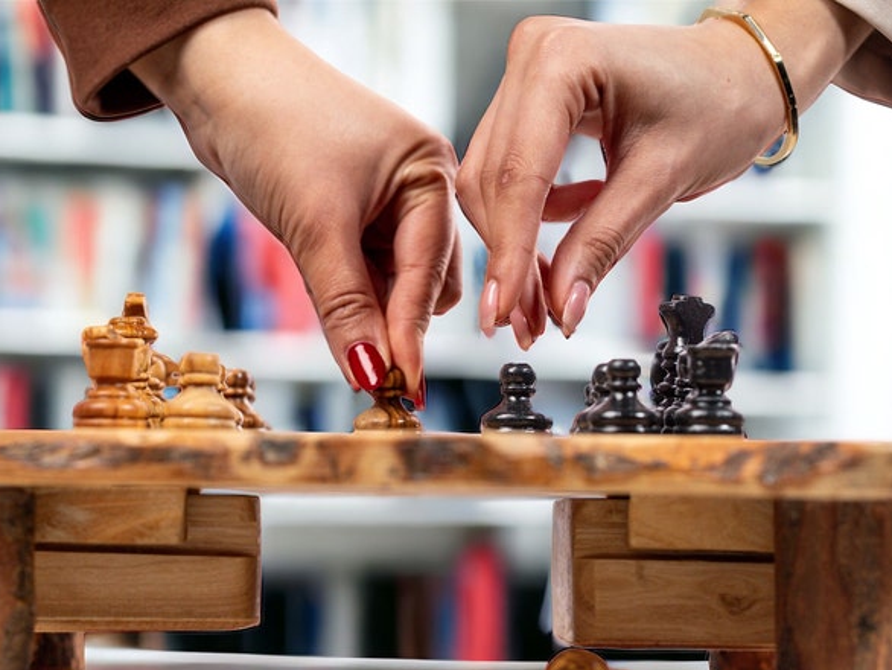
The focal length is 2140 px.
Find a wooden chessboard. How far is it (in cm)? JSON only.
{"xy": [618, 550], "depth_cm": 80.4}
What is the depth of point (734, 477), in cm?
72.3
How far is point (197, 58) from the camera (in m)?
0.90
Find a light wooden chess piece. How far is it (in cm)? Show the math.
Location: (124, 370)
Opposite edges: (116, 425), (133, 293)
Apparent span = √((133 − 116)² + (425 − 293)²) = 133 px
Physical span ≈ 5.2 cm
Distance = focal length × physical span ÷ apparent span = 2140 × 5.2 ÷ 133 = 83.7 cm
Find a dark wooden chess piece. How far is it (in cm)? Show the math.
Location: (673, 347)
Opposite edges: (661, 428), (690, 296)
Apparent span = √((690 − 661)² + (428 − 296)²) = 135 px
Physical span ≈ 5.6 cm
Distance = focal length × physical span ÷ apparent span = 2140 × 5.6 ÷ 135 = 88.8 cm
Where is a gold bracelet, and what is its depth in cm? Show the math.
Location: (780, 75)
Opposite edges: (740, 11), (792, 153)
Apparent span = √((792 − 740)² + (153 − 11)²) = 151 px
Physical span ≈ 6.5 cm
Distance = focal length × physical span ÷ apparent span = 2140 × 6.5 ÷ 151 = 92.1 cm
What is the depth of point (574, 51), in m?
0.85
